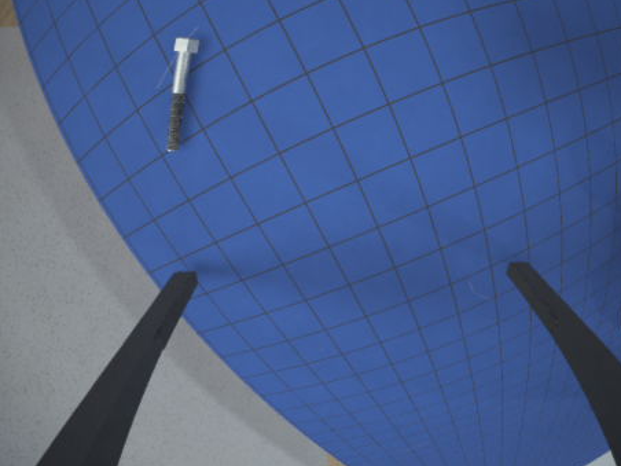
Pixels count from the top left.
Prompt: from the fingertips, is the bolt seen at 179,88 under 20 centimeters away
(Y/N)
Response: Y

Prompt: Say whether the spot at 66,205 is less than 70 centimeters from the pincer tips. (Y/N)
Response: Y

Prompt: Determine the left-right offset of the spot at 105,271 from the fingertips. Give it in centimeters. A rough figure will do. Number only. Use signs: + is right.
Response: -31

Prompt: What movement along the gripper's own three axes takes its tips to the spot at 59,391 in centimeters? A rough figure will do. Number only. Use signs: + is right and down and forward.
Response: -29, +20, +3

Prompt: Should the gripper go up or down in the onboard camera view so it's aimed squarely at the spot at 105,271?
Response: down

Prompt: Determine the axial distance between the fingertips and the spot at 105,271. Give it in centimeters. A rough figure will do. Number only.
Response: 20

